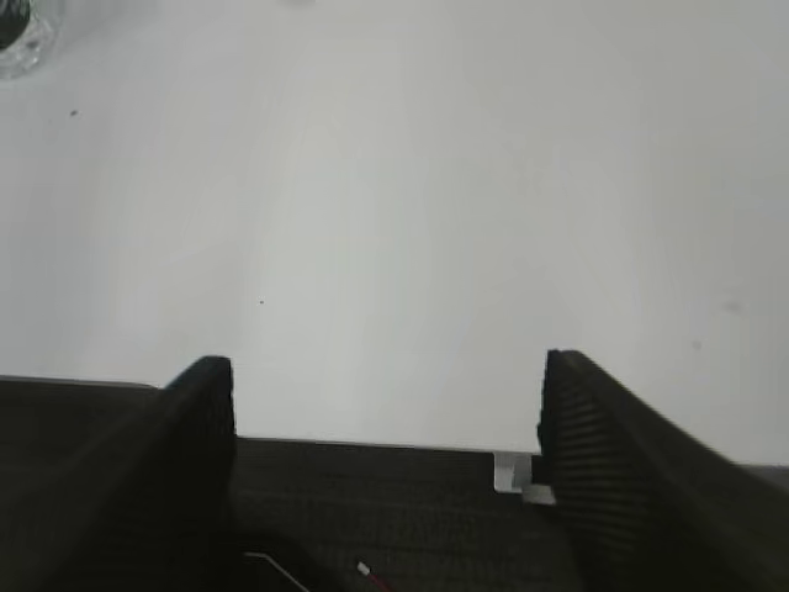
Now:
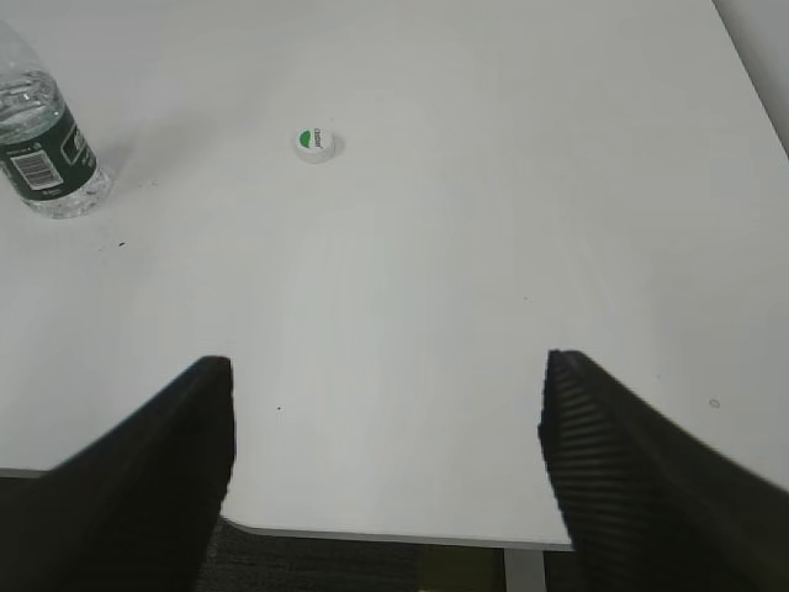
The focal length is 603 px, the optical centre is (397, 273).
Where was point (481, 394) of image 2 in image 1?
[480, 296]
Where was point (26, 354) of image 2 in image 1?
out of view
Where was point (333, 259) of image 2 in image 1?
[319, 135]
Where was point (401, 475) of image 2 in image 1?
[391, 383]
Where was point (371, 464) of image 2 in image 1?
[360, 371]
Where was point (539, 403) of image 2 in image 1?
[542, 308]
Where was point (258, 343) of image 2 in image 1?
[236, 235]
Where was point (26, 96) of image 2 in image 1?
out of view
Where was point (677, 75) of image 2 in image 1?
out of view
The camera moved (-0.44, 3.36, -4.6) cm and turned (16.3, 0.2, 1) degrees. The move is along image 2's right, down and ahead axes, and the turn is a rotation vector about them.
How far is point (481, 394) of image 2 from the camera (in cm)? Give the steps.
In image 1: (480, 296)
Lens distortion: small
Corrected for the turn = (480, 296) rotated by (-16.3, -0.2, -1) degrees = (484, 473)
Shift in y = 473 - 394 = 79 px
Pixels from centre = 473 - 273 = 200 px
Depth = (focal length * move down - pixels from centre * move ahead) / shift = (603 * 3.36 - 200 * (-4.6)) / 79 = (2026.08 - (-920)) / 79 = 2946.08 / 79 = 37.3 cm
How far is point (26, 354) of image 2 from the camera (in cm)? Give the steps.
In image 1: out of view, so can't triangulate
Estimated depth: about 37.4 cm
